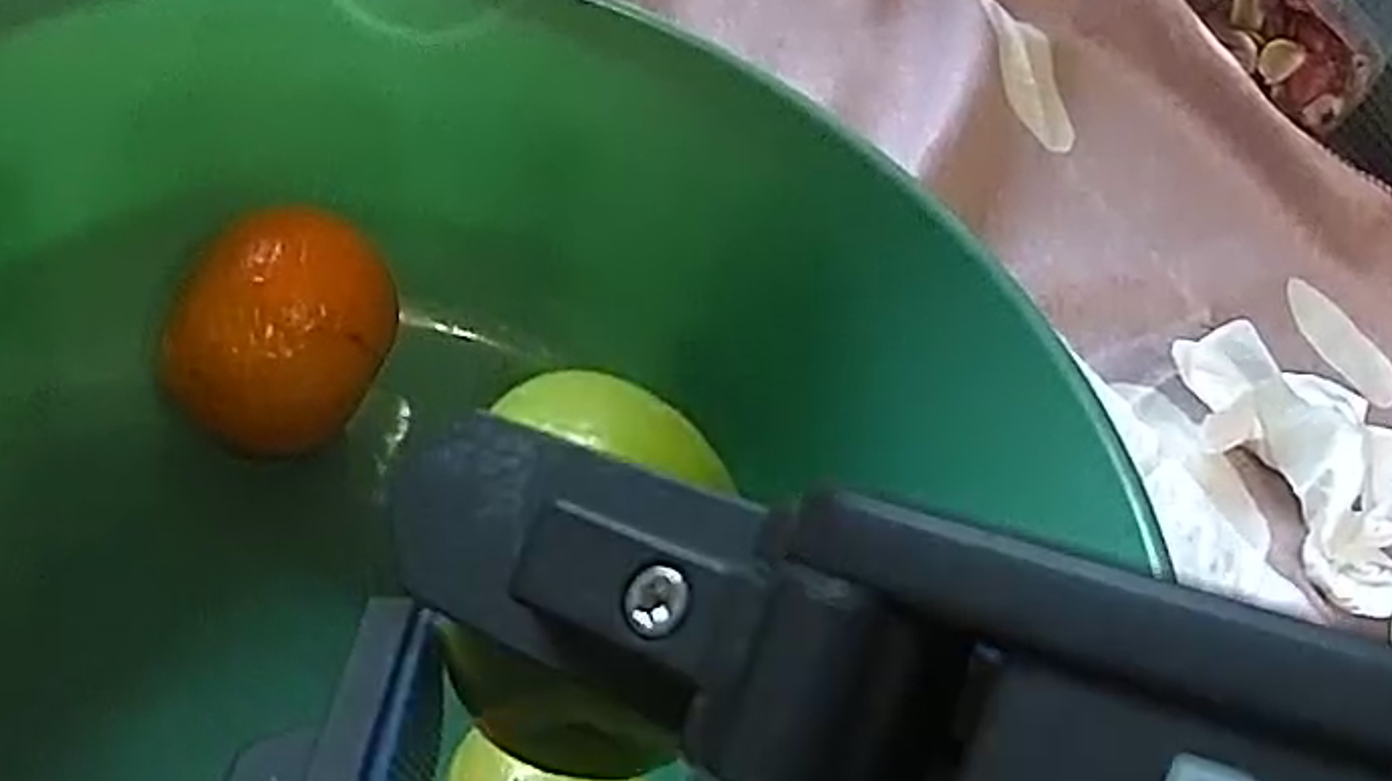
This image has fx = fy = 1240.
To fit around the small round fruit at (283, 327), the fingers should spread 3.6cm.
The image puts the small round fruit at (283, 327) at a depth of 19.7cm.
